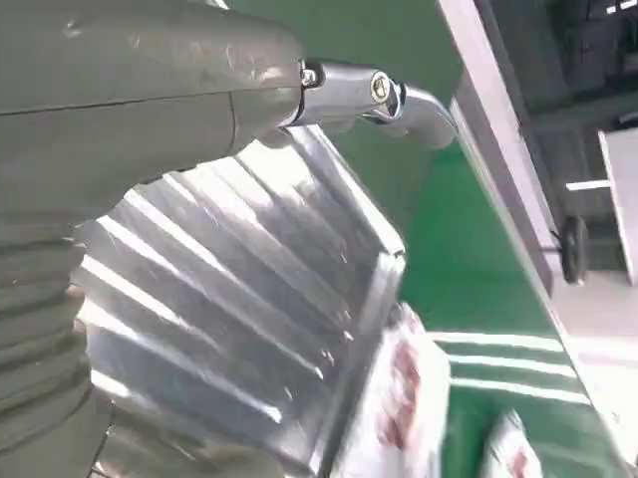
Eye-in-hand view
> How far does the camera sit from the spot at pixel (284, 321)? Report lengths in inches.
12.4
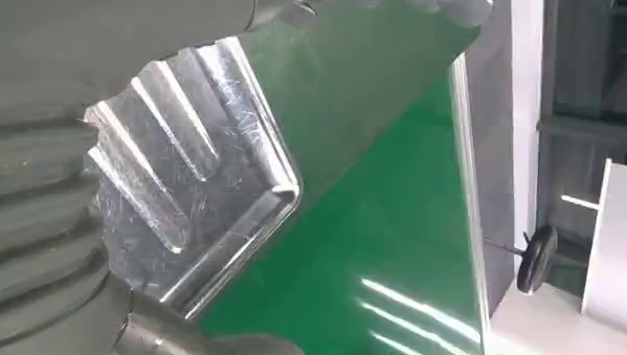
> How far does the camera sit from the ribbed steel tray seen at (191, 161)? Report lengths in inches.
11.2
